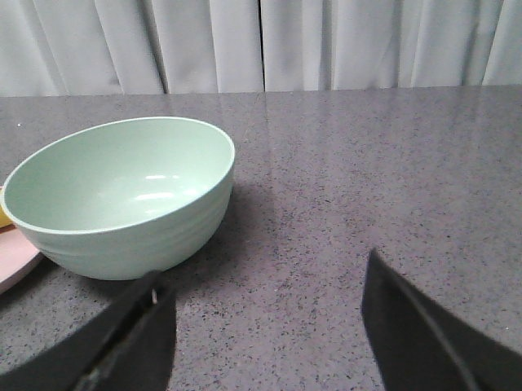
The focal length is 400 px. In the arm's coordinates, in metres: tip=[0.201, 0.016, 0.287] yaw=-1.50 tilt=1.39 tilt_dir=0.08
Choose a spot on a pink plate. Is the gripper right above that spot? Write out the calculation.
Pink plate: at (13, 254)
Where the gripper would land: below the image
Error right in the image: about -0.266 m
Error up in the image: about 0.228 m
Image right, in the arm's axes = (cos(yaw), sin(yaw)) = (cos(-1.50), sin(-1.50)) = (0.071, -0.997)
Image up, in the arm's axes = (-sin(yaw), cos(yaw)) = (0.997, 0.071)
Move = error right * image right + error up * image up = -0.266 * (0.071, -0.997) + 0.228 * (0.997, 0.071) = (0.208, 0.281) m
New position = tip + move = (0.201, 0.016) + (0.208, 0.281) = (0.409, 0.297) m
Length of the move = sqrt(0.208^2 + 0.281^2) = 0.350 m
Lined up (within 0.02 m)? 0.350 >= 0.02, so no
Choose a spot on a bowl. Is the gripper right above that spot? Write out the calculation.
Bowl: at (120, 199)
Where the gripper would land: below the image
Error right in the image: about -0.172 m
Error up in the image: about 0.293 m
Image right, in the arm's axes = (cos(yaw), sin(yaw)) = (cos(-1.50), sin(-1.50)) = (0.071, -0.997)
Image up, in the arm's axes = (-sin(yaw), cos(yaw)) = (0.997, 0.071)
Move = error right * image right + error up * image up = -0.172 * (0.071, -0.997) + 0.293 * (0.997, 0.071) = (0.280, 0.192) m
New position = tip + move = (0.201, 0.016) + (0.280, 0.192) = (0.481, 0.208) m
Length of the move = sqrt(0.280^2 + 0.192^2) = 0.340 m
Lined up (within 0.02 m)? 0.340 >= 0.02, so no
